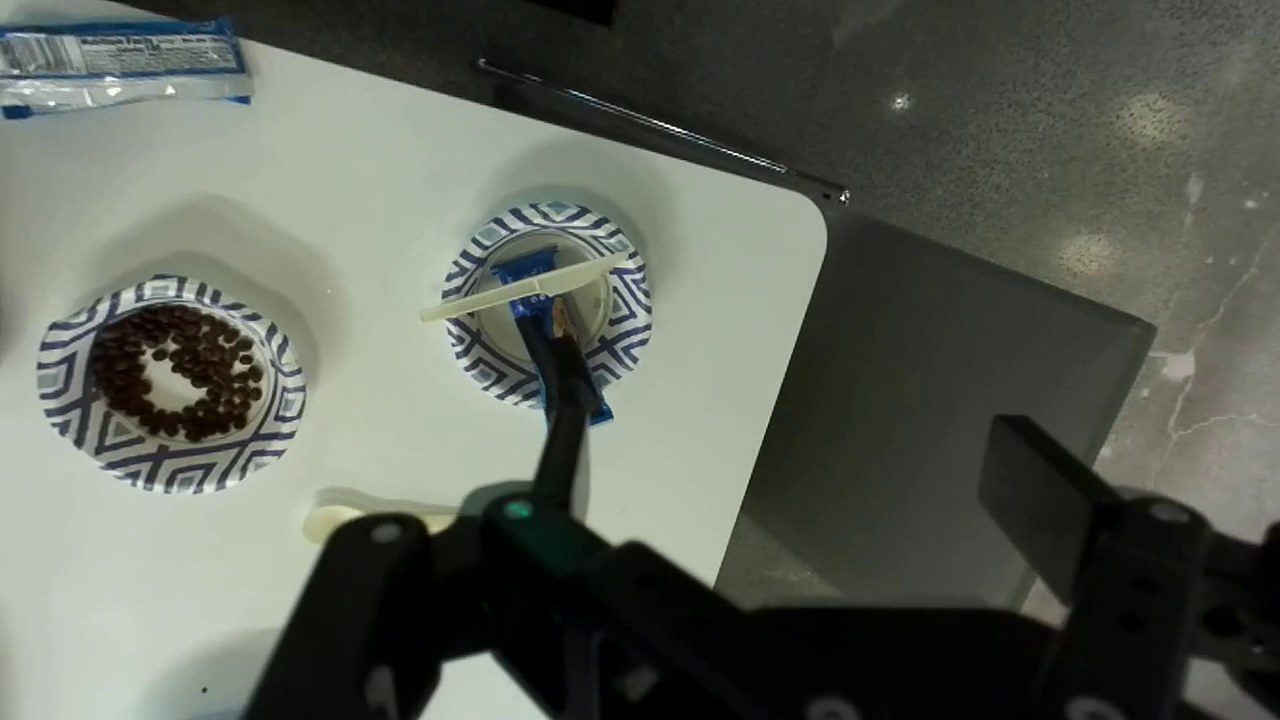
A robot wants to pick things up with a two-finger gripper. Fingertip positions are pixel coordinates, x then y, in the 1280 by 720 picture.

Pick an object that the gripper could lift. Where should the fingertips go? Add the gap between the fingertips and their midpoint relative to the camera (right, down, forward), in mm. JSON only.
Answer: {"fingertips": [[90, 260], [165, 354]], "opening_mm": 70, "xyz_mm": [-330, -35, 470]}

